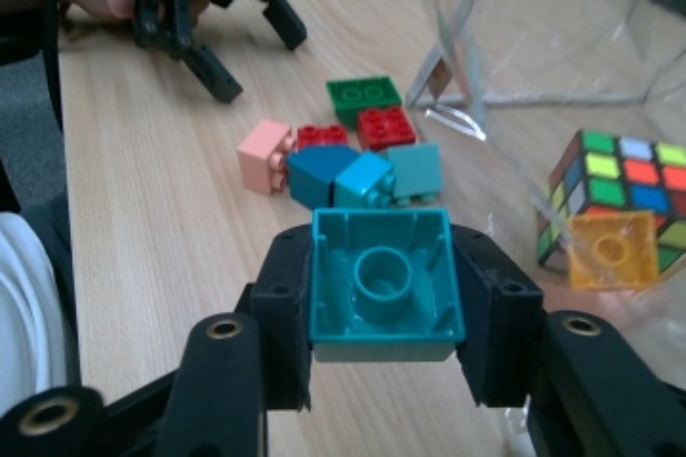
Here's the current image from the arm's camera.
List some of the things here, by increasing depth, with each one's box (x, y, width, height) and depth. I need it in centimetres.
1. blue toy brick: [309, 209, 156, 153], 11.7 cm
2. orange toy brick: [568, 211, 91, 78], 18.3 cm
3. blue toy brick: [288, 145, 70, 64], 22.7 cm
4. orange toy brick: [236, 120, 57, 76], 23.1 cm
5. pink toy brick: [295, 126, 54, 24], 25.9 cm
6. red toy brick: [356, 107, 59, 45], 26.8 cm

